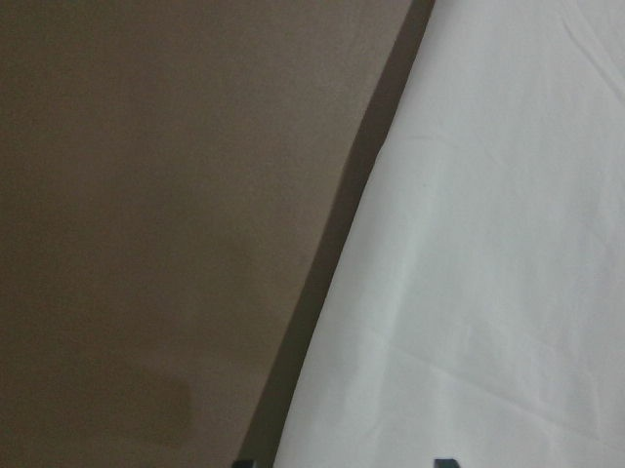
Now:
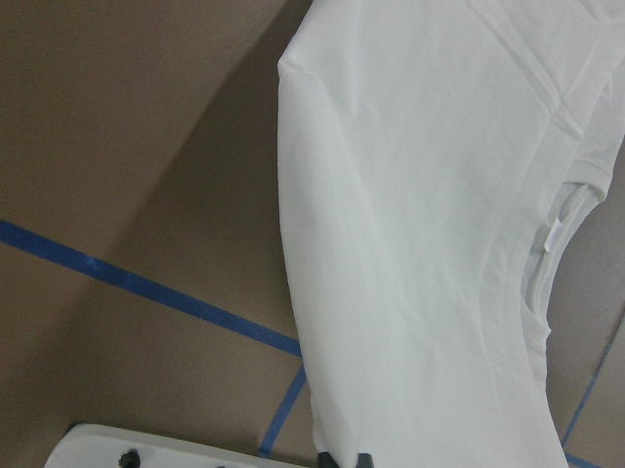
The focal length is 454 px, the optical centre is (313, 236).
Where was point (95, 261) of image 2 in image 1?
out of view
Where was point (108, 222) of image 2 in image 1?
out of view
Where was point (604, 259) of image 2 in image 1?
out of view
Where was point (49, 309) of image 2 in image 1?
out of view
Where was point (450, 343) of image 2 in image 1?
out of view
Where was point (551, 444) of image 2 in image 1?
out of view
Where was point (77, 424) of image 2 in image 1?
out of view
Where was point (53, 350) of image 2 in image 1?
out of view
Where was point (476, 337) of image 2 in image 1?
out of view
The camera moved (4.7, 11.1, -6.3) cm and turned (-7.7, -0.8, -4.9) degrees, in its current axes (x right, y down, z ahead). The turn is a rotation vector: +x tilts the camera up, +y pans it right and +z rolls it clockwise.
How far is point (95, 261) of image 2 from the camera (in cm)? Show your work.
Match in image 1: out of view, so can't triangulate
Depth by eye: about 23.5 cm
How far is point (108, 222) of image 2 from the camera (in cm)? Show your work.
Match in image 1: out of view, so can't triangulate
Depth by eye: about 23.6 cm
